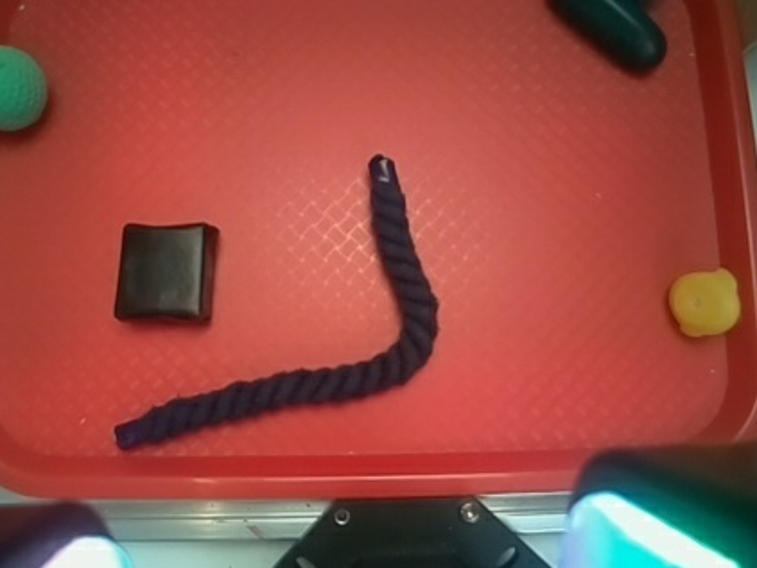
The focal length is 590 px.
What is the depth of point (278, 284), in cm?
29.1
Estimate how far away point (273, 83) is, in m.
0.30
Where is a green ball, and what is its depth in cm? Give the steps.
Location: (2, 85)
Endpoints: (3, 47), (3, 129)
Size in pixels = 129 − 47 = 82 px
Actual size ≈ 3.8 cm
Distance from the camera = focal length × actual size ÷ size in pixels = 590 × 3.8 ÷ 82 = 27.3 cm
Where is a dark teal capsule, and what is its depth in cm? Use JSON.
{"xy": [609, 18], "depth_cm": 29.7}
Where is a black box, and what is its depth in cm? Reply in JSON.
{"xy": [165, 275], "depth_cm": 26.7}
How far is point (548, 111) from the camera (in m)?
0.30
